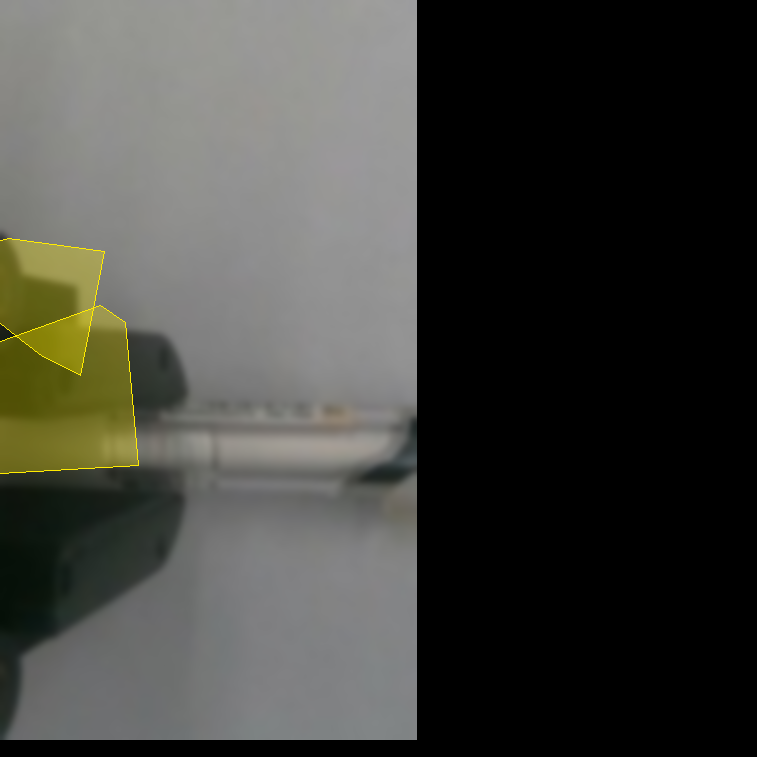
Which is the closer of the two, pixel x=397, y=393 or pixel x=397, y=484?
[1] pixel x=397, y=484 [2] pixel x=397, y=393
[1]

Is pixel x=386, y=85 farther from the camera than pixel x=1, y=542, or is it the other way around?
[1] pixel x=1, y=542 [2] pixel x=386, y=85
[2]

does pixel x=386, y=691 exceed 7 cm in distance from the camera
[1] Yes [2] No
[1]

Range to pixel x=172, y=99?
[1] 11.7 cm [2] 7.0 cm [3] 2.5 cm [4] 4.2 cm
[1]

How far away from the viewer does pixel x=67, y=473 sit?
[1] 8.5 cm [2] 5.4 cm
[1]

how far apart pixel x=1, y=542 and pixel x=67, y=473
1.7 cm

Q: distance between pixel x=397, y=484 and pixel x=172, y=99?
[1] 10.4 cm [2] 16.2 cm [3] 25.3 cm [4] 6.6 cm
[4]

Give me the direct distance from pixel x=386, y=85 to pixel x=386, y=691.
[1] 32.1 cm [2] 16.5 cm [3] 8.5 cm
[3]

